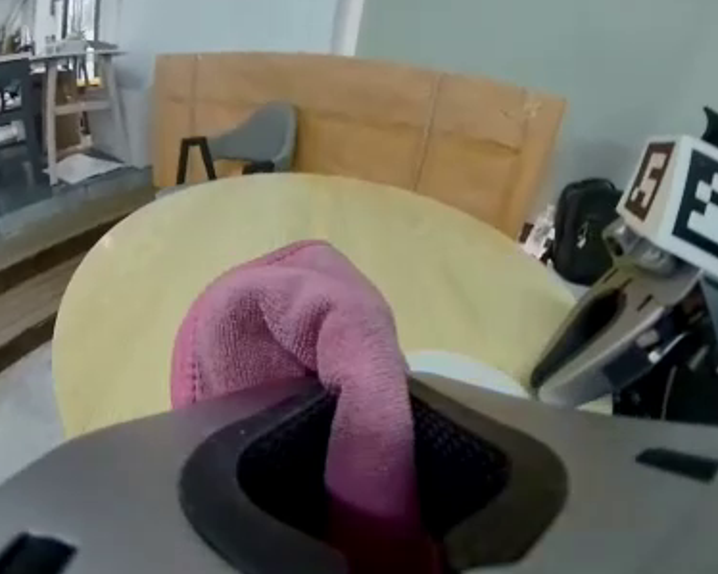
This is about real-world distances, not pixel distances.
how far apart the spot at column 217, row 137 and the spot at column 285, row 346
Roughly is fine. 137 centimetres
How far back from the lens is the spot at column 235, row 192? Roughly is fine. 44 centimetres
What distance is there between the cloth at column 304, row 321 and the spot at column 344, row 231? Roughly is fine. 32 centimetres
Where along the depth axis is the spot at column 344, row 231, counting from the camera? Roughly is fine. 40 centimetres
